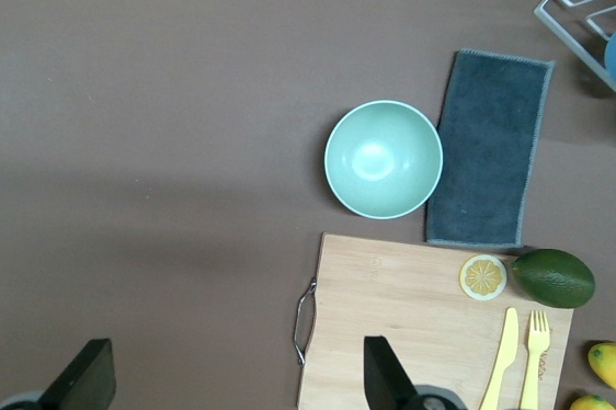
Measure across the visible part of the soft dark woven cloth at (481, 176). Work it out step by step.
Actual size ≈ 23.7 cm
Edges: (469, 246), (503, 55)
Apparent size = √((503 − 469)² + (246 − 55)²) = 194 px
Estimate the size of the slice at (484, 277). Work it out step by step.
Actual size ≈ 5.9 cm
Edges: (459, 277), (506, 277)
Apparent size = 506 − 459 = 47 px
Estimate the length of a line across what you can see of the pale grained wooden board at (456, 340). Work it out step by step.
Actual size ≈ 32.2 cm
Edges: (315, 323), (563, 354)
Apparent size = √((563 − 315)² + (354 − 323)²) = 250 px
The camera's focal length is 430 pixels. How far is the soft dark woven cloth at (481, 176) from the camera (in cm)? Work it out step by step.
Depth = focal length × actual size / apparent size = 430 × 23.7 / 194 = 52.5 cm
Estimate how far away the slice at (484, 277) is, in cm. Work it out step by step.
Depth = focal length × actual size / apparent size = 430 × 5.9 / 47 = 54.0 cm
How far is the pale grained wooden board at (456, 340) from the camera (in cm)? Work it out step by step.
Depth = focal length × actual size / apparent size = 430 × 32.2 / 250 = 55.4 cm
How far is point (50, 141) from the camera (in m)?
0.523
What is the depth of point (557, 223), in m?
0.532
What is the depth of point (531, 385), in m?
0.540
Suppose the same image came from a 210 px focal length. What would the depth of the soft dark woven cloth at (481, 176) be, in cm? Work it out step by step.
Depth = focal length × actual size / apparent size = 210 × 23.7 / 194 = 25.7 cm
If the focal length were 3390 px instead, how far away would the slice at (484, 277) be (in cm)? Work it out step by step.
Depth = focal length × actual size / apparent size = 3390 × 5.9 / 47 = 425.6 cm
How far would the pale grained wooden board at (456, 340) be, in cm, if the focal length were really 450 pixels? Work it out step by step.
Depth = focal length × actual size / apparent size = 450 × 32.2 / 250 = 58.0 cm
